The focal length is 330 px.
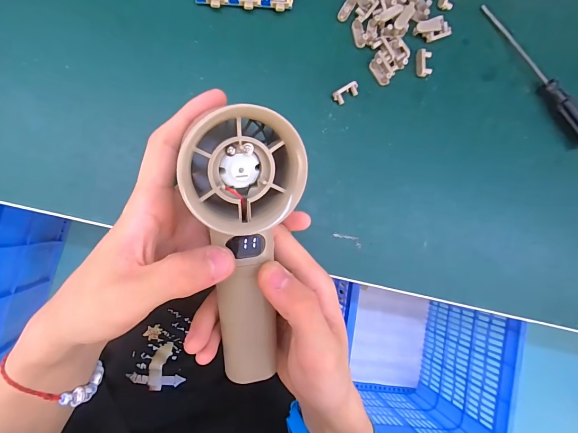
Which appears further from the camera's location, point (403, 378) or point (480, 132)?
point (403, 378)

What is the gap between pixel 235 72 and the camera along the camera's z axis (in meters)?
0.23

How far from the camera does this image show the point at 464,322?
904 mm

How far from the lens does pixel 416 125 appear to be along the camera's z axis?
0.847ft

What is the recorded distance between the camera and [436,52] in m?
0.26

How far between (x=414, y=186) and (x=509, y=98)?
0.10m

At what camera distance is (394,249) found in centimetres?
25.2

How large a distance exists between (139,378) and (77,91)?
252 millimetres

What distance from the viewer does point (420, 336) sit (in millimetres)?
1028

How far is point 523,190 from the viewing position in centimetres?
27.6

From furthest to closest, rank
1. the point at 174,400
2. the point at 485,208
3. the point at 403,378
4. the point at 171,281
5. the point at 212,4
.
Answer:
the point at 403,378, the point at 174,400, the point at 485,208, the point at 212,4, the point at 171,281

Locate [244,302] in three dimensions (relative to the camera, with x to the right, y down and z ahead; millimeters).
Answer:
(-25, 48, 178)

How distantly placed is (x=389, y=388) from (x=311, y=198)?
0.97 meters

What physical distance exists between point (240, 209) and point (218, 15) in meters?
0.15

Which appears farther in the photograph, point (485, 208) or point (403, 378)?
point (403, 378)

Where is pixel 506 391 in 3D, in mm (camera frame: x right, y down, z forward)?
(472, 388, 770)

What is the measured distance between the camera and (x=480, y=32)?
26.8cm

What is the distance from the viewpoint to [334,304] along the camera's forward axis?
0.20 meters

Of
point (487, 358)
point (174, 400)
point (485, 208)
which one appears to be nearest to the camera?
point (485, 208)

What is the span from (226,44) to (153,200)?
127 millimetres

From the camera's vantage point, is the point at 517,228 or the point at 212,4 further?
the point at 517,228

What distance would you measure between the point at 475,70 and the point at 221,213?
0.761 ft

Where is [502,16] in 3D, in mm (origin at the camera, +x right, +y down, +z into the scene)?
(158, -150, 273)
